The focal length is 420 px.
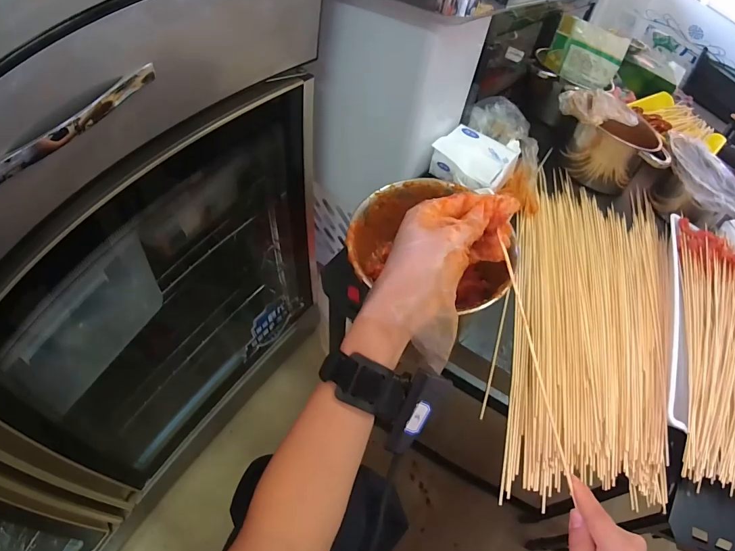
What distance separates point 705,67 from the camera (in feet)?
4.854

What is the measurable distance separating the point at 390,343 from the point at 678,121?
3.410 feet

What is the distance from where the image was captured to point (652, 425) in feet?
1.159

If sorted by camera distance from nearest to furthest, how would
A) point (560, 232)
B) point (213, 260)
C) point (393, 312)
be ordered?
point (393, 312) < point (560, 232) < point (213, 260)

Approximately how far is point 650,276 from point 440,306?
1.308 feet

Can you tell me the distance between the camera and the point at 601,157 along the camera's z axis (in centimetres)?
59.1

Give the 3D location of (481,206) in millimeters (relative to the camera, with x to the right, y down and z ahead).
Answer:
(89, -55, 318)

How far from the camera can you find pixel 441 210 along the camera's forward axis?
32.1 cm

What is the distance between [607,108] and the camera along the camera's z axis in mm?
522

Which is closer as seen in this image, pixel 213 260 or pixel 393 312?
pixel 393 312

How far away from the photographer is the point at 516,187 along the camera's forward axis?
573mm

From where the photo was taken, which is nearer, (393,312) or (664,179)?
(393,312)

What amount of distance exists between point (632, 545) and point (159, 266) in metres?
0.706

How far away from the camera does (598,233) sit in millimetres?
543

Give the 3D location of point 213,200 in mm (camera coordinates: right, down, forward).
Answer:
(-243, -115, 608)

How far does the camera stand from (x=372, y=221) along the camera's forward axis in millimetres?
410

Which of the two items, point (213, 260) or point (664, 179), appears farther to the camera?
point (213, 260)

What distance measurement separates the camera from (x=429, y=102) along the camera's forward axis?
498 mm

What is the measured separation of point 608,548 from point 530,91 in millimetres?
804

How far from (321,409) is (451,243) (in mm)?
149

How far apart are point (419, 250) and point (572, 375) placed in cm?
25.1

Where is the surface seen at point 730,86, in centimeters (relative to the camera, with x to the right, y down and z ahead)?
(189.9, -109.2, 144.2)

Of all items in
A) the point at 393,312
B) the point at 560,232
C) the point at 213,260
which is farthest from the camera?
the point at 213,260
